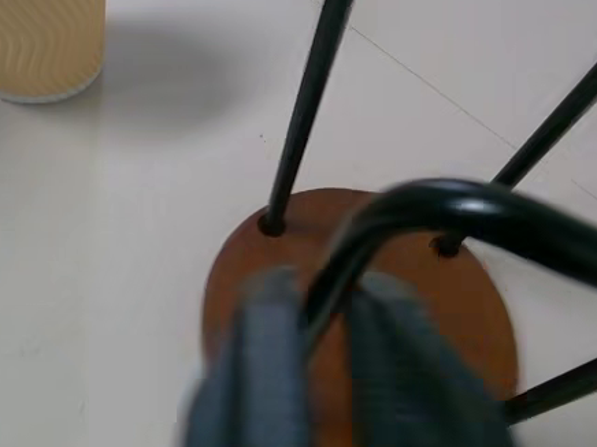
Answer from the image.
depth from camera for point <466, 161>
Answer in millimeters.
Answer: The camera is 247 mm from point <466, 161>.
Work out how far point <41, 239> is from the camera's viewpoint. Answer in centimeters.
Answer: That's 18.2 cm.
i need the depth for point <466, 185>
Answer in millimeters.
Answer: The camera is 66 mm from point <466, 185>.
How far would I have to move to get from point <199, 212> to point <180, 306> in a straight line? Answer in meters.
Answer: My estimate is 0.039 m.
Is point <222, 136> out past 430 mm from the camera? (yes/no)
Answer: No
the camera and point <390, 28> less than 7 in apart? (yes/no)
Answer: No
